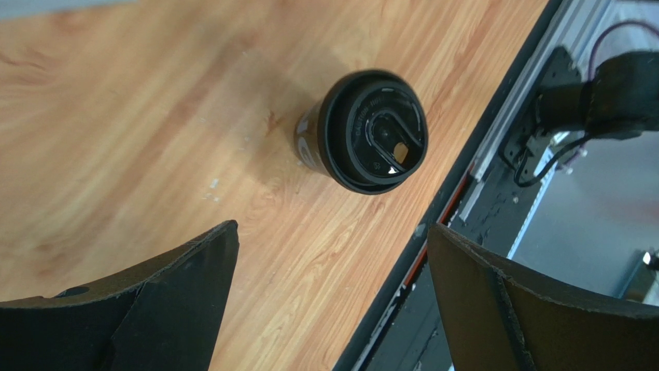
Say which is nearer to the lens: the surface at (75,121) or the surface at (538,242).
a: the surface at (538,242)
b: the surface at (75,121)
=> b
in the picture how much farther away the surface at (591,121) is than the surface at (183,15)
a: 4 inches
b: 8 inches
c: 16 inches
=> a
How far away does the surface at (326,266) sit from the point where this was shot?
a: 14 inches
b: 9 inches
=> a
i need the depth for the surface at (122,37)
a: 10 inches
b: 5 inches
c: 2 inches
d: 22 inches
=> a
